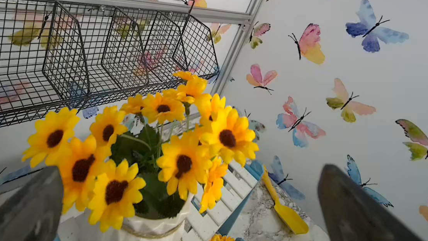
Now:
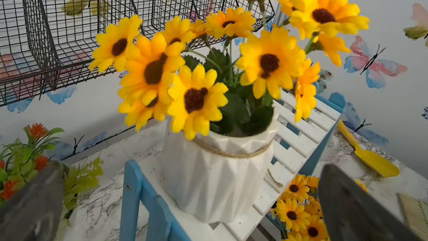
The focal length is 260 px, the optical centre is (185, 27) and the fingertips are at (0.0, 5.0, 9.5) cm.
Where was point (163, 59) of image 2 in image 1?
[91, 160]
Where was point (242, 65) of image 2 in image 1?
[161, 164]
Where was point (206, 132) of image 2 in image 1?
[119, 226]
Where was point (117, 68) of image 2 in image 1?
[48, 163]
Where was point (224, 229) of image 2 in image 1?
out of view
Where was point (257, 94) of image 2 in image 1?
[169, 191]
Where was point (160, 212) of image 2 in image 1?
out of view
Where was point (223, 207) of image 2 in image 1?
out of view
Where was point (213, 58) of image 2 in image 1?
[144, 137]
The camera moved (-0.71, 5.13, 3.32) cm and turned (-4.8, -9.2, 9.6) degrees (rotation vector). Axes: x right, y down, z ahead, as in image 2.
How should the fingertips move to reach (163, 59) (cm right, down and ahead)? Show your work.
Same point in image 1: (91, 160)
Lens distortion: small, but non-square pixels can throw off triangulation
Estimated depth ≈ 13.4 cm
Right of the camera = (x - centre x) * depth / focal length = (163 - 185) * 13.4 / 260 = -1.1 cm
Down from the camera = (y - centre y) * depth / focal length = (59 - 27) * 13.4 / 260 = 1.6 cm
Offset = (right, down, depth) - fingertips = (-1.1, 1.6, 13.4) - (0.0, 5.0, 9.5) = (-1.1, -3.4, 3.9) cm
If I closed now, would that point be between the fingertips? no
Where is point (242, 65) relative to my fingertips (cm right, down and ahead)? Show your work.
Same point in image 1: (161, 164)
Lens distortion: small, but non-square pixels can throw off triangulation
Estimated depth ≈ 15.3 cm
Right of the camera = (x - centre x) * depth / focal length = (242 - 185) * 15.3 / 260 = 3.4 cm
Down from the camera = (y - centre y) * depth / focal length = (65 - 27) * 15.3 / 260 = 2.2 cm
Offset = (right, down, depth) - fingertips = (3.4, 2.2, 15.3) - (0.0, 5.0, 9.5) = (3.4, -2.8, 5.8) cm
If I closed now, would that point be between the fingertips? no
